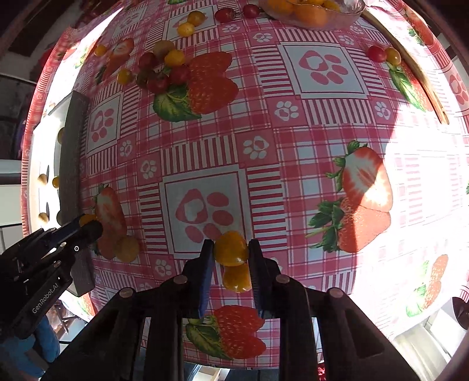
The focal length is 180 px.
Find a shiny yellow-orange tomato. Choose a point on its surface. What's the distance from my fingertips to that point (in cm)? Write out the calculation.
Where the fingertips would meet: pixel (231, 249), depth: about 12.9 cm
Shiny yellow-orange tomato: pixel (230, 249), depth: about 11.0 cm
Forward = object depth - fingertip depth = 11.0 - 12.9 = -1.9 cm
Right of the fingertips: about -0.1 cm
Down from the fingertips: about -0.6 cm
Total distance = sqrt(forward^2 + right^2 + down^2) = sqrt((-1.9)^2 + (-0.1)^2 + (-0.6)^2) = 2.0 cm
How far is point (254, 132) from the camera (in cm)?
13.2
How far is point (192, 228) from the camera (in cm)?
14.6
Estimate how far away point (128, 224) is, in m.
0.161
